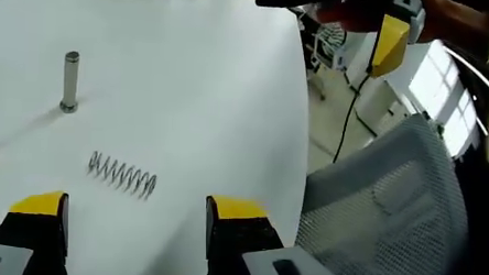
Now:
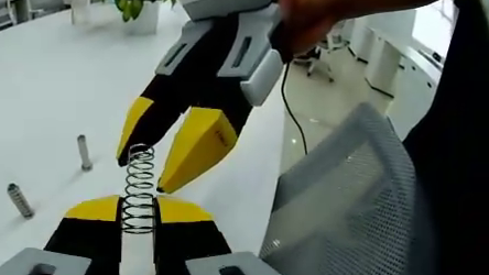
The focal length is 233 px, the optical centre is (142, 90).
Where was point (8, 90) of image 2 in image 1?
out of view
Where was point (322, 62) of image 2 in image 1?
[318, 76]
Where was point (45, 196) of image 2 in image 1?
out of view
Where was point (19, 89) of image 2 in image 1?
[4, 1]
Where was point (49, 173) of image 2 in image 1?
[11, 104]
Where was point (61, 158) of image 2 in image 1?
[33, 87]
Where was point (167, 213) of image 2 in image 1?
on the gripper
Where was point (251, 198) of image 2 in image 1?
[281, 196]
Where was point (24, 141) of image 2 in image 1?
out of view
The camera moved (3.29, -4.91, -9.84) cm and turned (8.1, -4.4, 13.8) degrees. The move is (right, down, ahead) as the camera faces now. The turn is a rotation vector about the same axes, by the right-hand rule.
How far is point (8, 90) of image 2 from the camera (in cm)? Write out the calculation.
In image 1: out of view, so can't triangulate
Depth by eye ≈ 48.8 cm
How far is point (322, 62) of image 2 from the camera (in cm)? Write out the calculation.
In image 1: (318, 76)
Lens distortion: too large to triangulate
Depth by eye ≈ 285.7 cm
